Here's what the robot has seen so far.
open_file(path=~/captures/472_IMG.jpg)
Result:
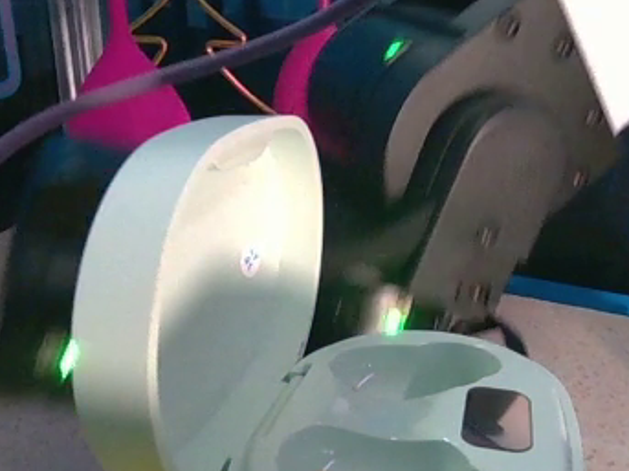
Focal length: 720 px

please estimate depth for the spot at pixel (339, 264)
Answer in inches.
7.5 inches.
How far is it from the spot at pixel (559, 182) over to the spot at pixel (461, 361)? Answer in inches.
3.6 inches.
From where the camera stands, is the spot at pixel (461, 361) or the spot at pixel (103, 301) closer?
The spot at pixel (103, 301).
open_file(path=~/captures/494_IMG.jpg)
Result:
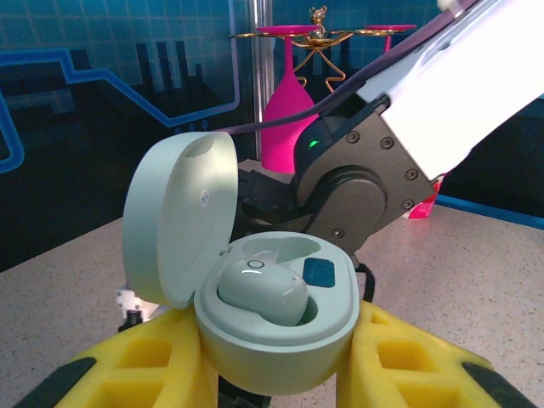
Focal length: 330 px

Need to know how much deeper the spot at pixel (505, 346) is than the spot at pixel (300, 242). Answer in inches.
9.5 inches.
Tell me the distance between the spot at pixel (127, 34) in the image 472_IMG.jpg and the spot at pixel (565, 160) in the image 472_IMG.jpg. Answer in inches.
12.9 inches.
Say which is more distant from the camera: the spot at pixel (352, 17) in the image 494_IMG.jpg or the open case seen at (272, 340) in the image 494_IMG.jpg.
The spot at pixel (352, 17) in the image 494_IMG.jpg.
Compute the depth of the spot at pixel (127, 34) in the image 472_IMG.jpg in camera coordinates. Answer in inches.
17.2 inches.
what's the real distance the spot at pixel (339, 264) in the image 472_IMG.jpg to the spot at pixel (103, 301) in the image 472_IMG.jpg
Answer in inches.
5.1 inches.
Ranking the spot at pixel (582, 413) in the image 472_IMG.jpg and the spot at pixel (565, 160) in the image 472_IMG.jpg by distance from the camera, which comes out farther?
The spot at pixel (582, 413) in the image 472_IMG.jpg.
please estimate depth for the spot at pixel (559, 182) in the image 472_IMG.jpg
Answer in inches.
7.0 inches.
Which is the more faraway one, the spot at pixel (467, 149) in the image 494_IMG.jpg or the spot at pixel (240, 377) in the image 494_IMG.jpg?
The spot at pixel (467, 149) in the image 494_IMG.jpg.
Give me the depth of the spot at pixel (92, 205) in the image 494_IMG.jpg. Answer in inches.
22.9 inches.
